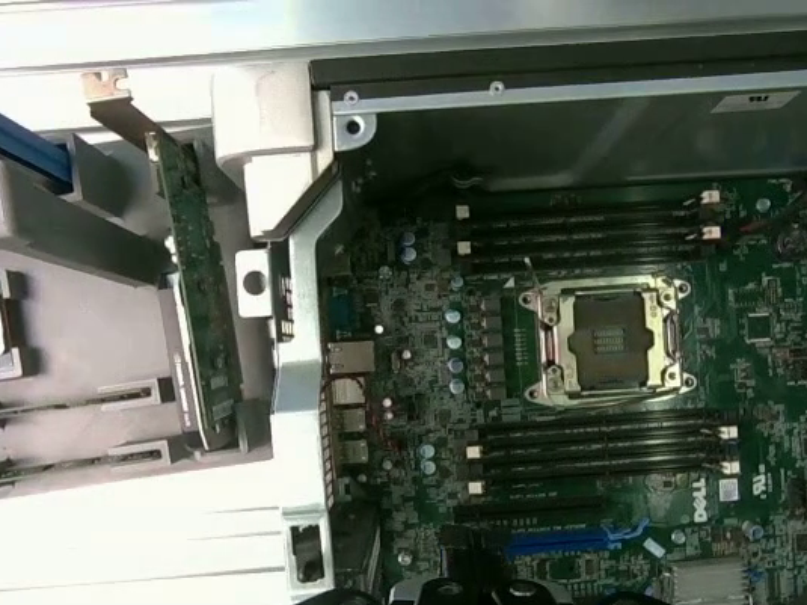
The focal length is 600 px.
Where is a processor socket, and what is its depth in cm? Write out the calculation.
Pixel: (611, 350)
Edge pixels: (539, 345), (679, 336)
Size in pixels = √((679 - 539)² + (345 - 336)²) = 140 px
True size ≈ 8.4 cm
Depth = focal length × true size / size in pixels = 600 × 8.4 / 140 = 36.0 cm
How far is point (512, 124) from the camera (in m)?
0.25
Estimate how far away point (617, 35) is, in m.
0.21
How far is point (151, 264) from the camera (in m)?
0.36
